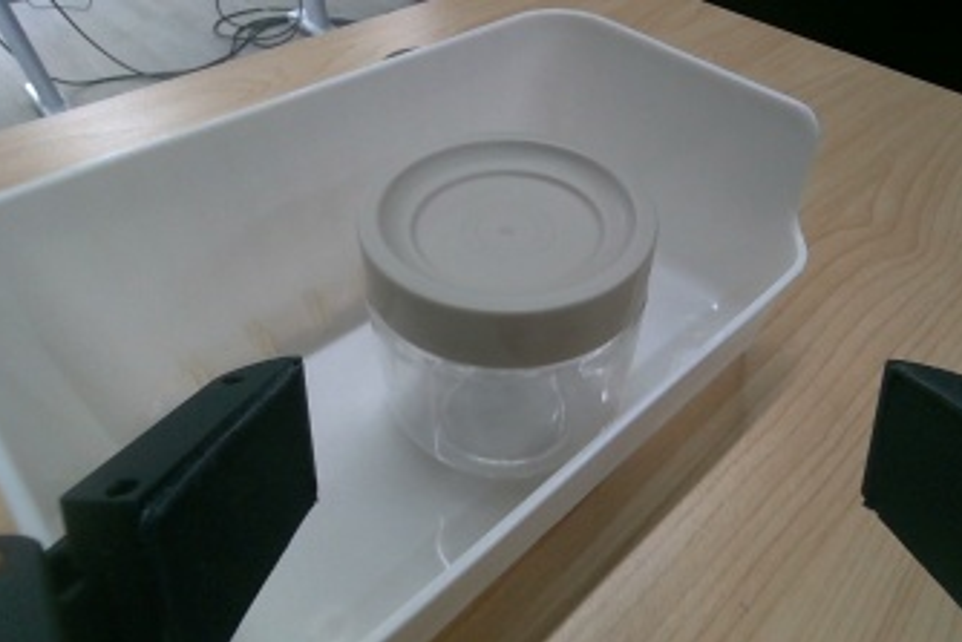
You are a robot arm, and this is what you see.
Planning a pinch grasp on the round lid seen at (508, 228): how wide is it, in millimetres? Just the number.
71

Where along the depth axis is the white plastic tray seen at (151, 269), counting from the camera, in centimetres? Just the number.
19.5

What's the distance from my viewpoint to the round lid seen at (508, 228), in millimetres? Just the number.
168

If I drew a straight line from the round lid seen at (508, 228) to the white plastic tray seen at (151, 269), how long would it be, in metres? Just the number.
0.117

